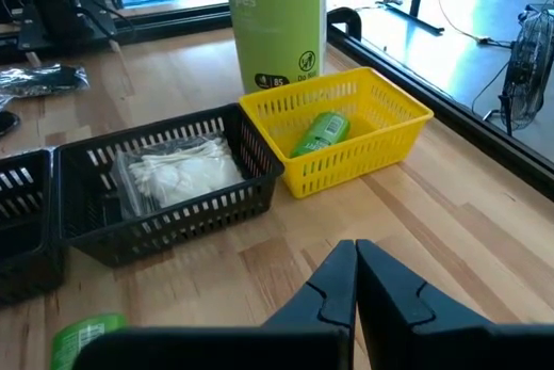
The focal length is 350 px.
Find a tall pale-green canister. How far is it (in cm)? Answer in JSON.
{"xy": [280, 26], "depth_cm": 35.3}
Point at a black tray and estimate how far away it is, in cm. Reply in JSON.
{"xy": [119, 241], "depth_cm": 23.2}
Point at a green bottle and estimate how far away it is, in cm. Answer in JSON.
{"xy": [327, 132], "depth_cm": 34.4}
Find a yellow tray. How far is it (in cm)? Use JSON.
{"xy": [387, 116], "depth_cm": 36.7}
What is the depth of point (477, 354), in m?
0.038
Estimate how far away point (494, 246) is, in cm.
28.2
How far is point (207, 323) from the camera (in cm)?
23.1
